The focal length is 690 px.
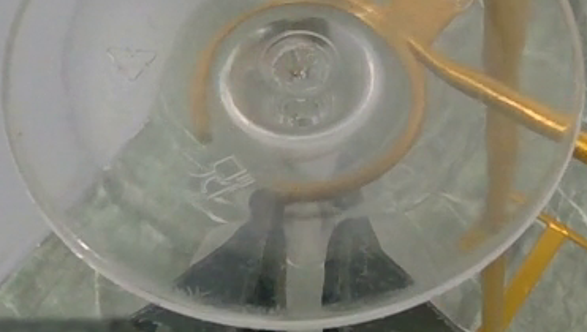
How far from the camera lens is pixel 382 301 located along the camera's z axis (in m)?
0.087

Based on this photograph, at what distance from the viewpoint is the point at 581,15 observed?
0.518 metres

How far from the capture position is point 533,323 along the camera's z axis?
16.00 inches

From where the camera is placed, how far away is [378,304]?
0.285 feet

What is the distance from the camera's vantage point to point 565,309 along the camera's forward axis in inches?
16.00
